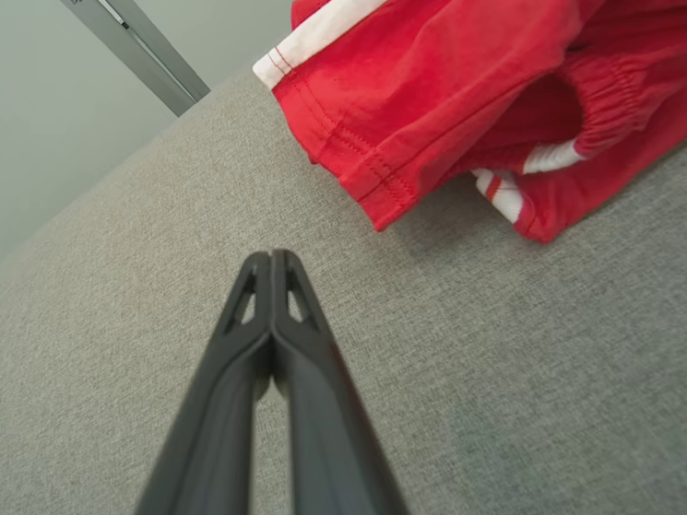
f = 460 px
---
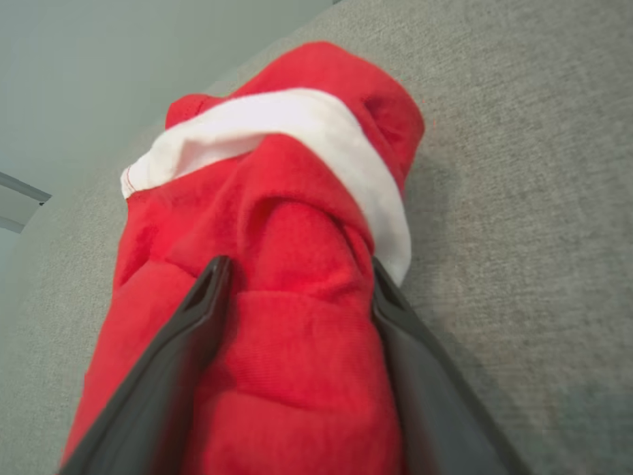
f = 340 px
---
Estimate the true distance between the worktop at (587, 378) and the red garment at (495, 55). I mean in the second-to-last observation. about 10.2 cm
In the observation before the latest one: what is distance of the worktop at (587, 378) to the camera about 15.6 cm
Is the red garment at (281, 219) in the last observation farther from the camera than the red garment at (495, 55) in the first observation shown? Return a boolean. false
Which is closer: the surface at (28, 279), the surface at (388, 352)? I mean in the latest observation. the surface at (388, 352)
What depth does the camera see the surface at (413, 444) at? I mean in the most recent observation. about 6.7 cm
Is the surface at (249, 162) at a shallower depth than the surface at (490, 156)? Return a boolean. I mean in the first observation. false
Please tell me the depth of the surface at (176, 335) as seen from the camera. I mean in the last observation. about 7.4 cm
